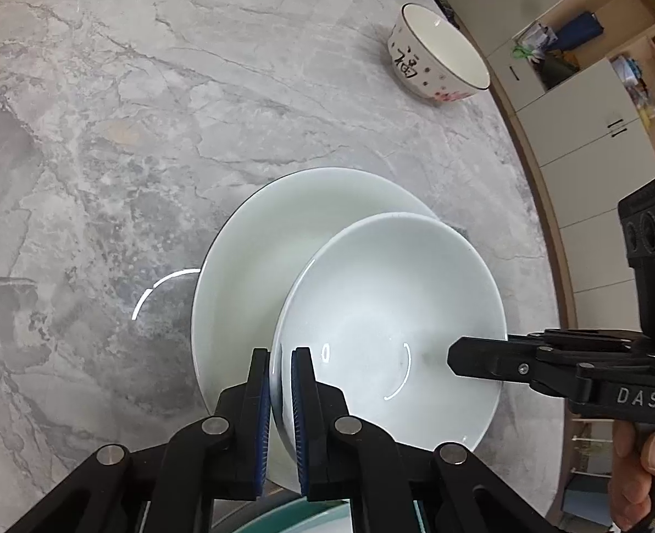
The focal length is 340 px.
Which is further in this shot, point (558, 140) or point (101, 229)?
point (558, 140)

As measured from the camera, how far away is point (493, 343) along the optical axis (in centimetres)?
14.7

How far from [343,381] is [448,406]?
2.26 inches

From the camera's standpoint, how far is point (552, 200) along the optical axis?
1.99 m

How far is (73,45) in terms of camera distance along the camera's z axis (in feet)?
0.53

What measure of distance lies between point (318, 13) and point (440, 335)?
325mm

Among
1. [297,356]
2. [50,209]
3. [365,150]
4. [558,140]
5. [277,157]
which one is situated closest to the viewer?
[297,356]

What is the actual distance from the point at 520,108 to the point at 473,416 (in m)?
2.67

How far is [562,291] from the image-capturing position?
1.91 m

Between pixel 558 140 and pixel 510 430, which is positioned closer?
pixel 510 430

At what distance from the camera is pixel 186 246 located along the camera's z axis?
17.9 centimetres

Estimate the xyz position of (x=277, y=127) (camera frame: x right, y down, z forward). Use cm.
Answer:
(-3.3, -9.9, 22.5)

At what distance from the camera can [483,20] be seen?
6.681 feet

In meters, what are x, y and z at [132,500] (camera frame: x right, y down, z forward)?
(-0.042, 0.053, 0.054)

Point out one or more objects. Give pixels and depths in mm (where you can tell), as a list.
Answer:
- wider white plate (258, 272): 160 mm
- flowered bowl (437, 55)
- white bowl (390, 327): 167 mm
- grey marble table (71, 168): 154 mm

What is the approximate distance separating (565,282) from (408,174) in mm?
2296

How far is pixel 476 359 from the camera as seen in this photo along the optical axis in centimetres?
15.0

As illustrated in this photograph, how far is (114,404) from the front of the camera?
142 mm
